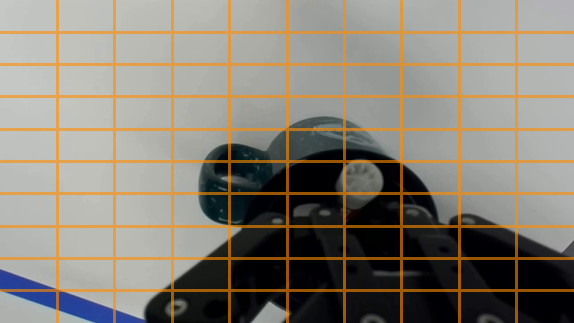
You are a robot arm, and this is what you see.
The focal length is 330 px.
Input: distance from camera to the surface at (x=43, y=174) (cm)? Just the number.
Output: 25.0
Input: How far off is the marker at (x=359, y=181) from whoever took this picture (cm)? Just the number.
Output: 14.5
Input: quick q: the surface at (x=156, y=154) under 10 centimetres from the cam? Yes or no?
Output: no
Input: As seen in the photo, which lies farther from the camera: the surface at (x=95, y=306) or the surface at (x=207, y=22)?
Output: surface at (x=95, y=306)
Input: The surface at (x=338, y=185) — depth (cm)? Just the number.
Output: 15.0
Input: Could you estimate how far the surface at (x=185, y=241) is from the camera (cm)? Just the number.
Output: 27.3
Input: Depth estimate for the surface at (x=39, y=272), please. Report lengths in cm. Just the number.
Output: 28.3
